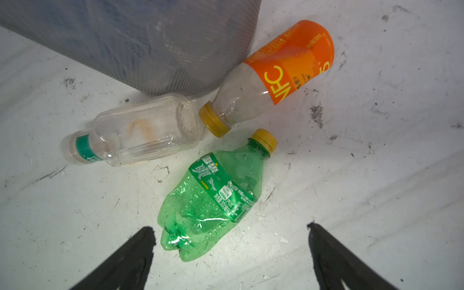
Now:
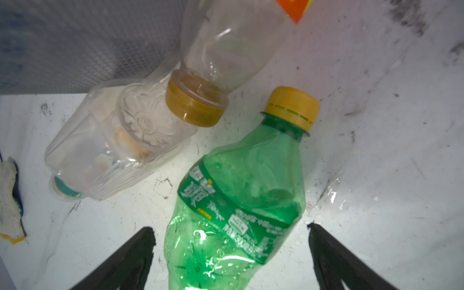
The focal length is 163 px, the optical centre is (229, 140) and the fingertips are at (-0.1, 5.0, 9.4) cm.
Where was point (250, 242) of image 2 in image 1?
[229, 204]
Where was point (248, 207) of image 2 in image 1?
[235, 181]
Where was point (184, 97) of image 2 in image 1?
[213, 115]
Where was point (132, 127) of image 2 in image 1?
[180, 121]
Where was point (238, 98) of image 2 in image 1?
[235, 128]
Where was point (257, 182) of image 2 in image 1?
[242, 170]
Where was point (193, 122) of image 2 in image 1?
[212, 131]
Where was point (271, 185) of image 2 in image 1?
[249, 174]
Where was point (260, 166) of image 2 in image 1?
[245, 163]
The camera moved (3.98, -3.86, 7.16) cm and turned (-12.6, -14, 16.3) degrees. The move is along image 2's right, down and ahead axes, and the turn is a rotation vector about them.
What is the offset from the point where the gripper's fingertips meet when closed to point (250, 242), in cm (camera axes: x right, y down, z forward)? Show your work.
In image 1: (229, 204)
Lens distortion: small
With the camera's turn undone = (229, 204) rotated by (12.6, 14, -16.3) degrees = (281, 159)
Parallax in y = 159 - 242 = -83 px
Pixels from centre = 159 - 140 = 19 px
Depth = (focal length × move down - pixels from centre × move ahead) / parallax = (163 × (-3.86) - 19 × 7.16) / (-83) = (-629.18 - 136.04) / (-83) = -765.22 / (-83) = 9.2 cm
Right of the camera ≈ 1.2 cm
Down from the camera ≈ 5.4 cm
From the fingertips = (right, down, depth) - fingertips = (1.2, 5.4, 9.2) - (-0.1, 5.0, 9.4) = (1.3, 0.4, -0.2) cm
Would closing now pinch that exact spot? yes
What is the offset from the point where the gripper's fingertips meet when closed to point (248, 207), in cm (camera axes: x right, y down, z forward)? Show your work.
In image 1: (235, 181)
Lens distortion: small
With the camera's turn undone = (235, 181) rotated by (12.6, 14, -16.3) degrees = (281, 137)
Parallax in y = 137 - 207 = -70 px
Pixels from centre = 137 - 140 = -3 px
Depth = (focal length × move down - pixels from centre × move ahead) / parallax = (163 × (-3.86) - (-3) × 7.16) / (-70) = (-629.18 - (-21.48)) / (-70) = -607.7 / (-70) = 8.7 cm
Right of the camera ≈ 1.0 cm
Down from the camera ≈ 3.3 cm
From the fingertips = (right, down, depth) - fingertips = (1.0, 3.3, 8.7) - (-0.1, 5.0, 9.4) = (1.1, -1.7, -0.7) cm
Would closing now pinch that exact spot? no
